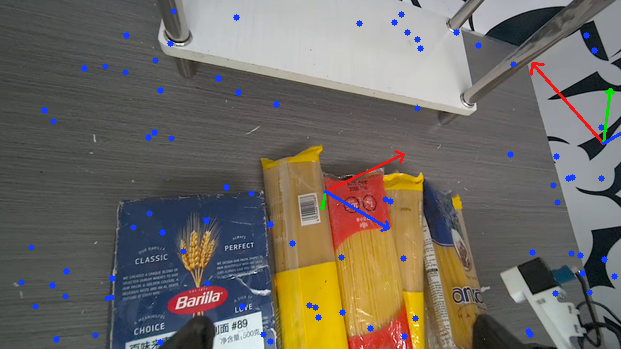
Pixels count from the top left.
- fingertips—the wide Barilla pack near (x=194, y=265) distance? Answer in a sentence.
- From the end effector fingertips to the wide Barilla pack near (x=194, y=265) it is 21.7 cm.
